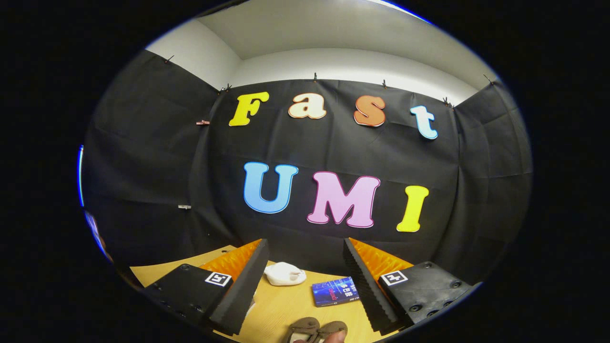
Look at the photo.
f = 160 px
Please report the distance between the lens and point (255, 156).
Answer: roughly 0.916 metres
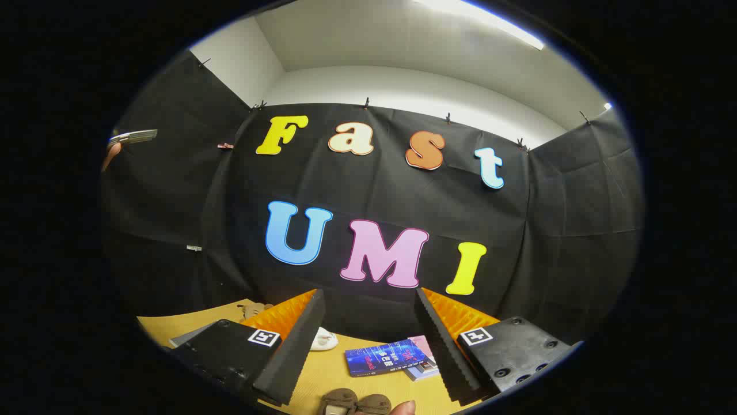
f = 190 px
Please report the distance between the lens and point (306, 128).
Answer: roughly 0.930 metres
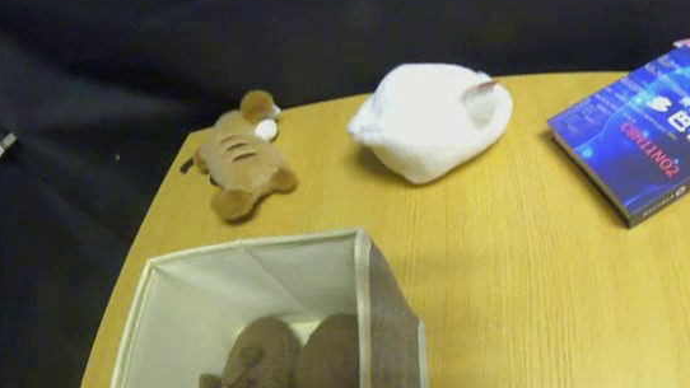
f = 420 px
Please report the distance between the lens and point (290, 381).
Answer: roughly 0.304 metres
